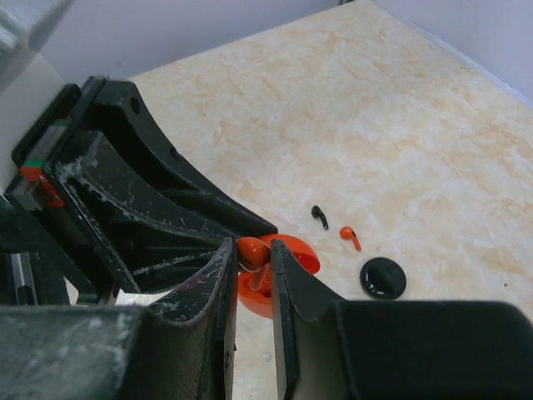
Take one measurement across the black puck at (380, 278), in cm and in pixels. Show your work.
Actual size: about 4.8 cm
Edge pixels: (360, 278), (405, 278)
Size in pixels = 405 - 360 = 45 px
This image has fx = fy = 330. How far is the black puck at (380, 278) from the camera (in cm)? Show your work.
Depth = focal length * actual size / size in pixels = 330 * 4.8 / 45 = 35.2 cm
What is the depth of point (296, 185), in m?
0.439
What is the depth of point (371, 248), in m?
0.387
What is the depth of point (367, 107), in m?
0.517
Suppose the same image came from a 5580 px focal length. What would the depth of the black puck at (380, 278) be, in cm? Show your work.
Depth = focal length * actual size / size in pixels = 5580 * 4.8 / 45 = 595.2 cm
